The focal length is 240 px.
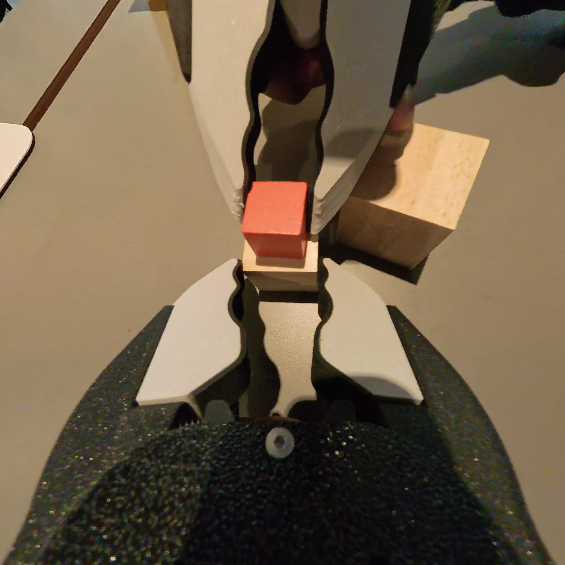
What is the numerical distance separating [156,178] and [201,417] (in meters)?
0.20

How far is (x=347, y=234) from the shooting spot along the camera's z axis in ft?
0.47

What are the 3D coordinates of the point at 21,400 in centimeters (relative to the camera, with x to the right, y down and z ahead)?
(-17.4, 7.8, 15.8)

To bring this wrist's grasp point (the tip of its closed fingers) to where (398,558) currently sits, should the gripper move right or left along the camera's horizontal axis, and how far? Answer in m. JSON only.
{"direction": "right", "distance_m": 0.018}

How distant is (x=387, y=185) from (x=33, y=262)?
26.4 cm

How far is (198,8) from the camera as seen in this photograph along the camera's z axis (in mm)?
79

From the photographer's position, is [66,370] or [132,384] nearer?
[132,384]

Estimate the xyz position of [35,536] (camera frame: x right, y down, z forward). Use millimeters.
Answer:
(-42, 44, 41)

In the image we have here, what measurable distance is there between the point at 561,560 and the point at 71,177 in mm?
394

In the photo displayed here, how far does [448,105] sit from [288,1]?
0.15 m

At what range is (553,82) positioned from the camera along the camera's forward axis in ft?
0.56

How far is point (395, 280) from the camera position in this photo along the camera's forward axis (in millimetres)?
147

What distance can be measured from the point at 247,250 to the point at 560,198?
0.642 feet

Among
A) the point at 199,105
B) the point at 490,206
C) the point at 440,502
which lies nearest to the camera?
the point at 440,502

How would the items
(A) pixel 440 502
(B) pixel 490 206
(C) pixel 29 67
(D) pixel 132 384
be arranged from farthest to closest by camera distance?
(C) pixel 29 67 → (B) pixel 490 206 → (D) pixel 132 384 → (A) pixel 440 502

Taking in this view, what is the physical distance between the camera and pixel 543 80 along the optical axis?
0.570ft

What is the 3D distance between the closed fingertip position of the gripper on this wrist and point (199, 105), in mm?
85

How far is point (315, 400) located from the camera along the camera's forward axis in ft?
0.44

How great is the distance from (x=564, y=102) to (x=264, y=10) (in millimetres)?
225

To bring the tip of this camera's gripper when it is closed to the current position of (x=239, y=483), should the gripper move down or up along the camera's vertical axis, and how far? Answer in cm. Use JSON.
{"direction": "down", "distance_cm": 4.7}

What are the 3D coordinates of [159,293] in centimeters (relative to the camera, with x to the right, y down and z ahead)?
(-8.7, 0.8, 16.8)

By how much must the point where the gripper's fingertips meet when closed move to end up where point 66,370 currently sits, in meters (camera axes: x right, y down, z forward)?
(-0.145, 0.069, 0.016)

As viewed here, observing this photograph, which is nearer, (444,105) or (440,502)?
(440,502)

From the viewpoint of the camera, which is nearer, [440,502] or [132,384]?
[440,502]

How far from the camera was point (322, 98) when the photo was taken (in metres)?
0.20

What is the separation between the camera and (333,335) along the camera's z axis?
0.266 ft

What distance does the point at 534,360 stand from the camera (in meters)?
0.12
